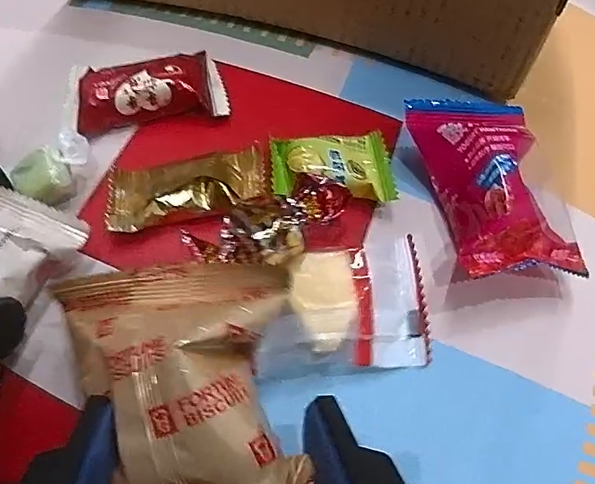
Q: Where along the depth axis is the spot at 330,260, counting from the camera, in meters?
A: 0.150
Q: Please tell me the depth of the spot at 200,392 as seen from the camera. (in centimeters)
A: 10.1
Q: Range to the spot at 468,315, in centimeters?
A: 15.8
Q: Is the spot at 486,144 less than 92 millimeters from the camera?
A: No
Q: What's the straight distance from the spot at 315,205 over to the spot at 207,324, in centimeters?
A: 6.7
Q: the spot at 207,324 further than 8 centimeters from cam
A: Yes
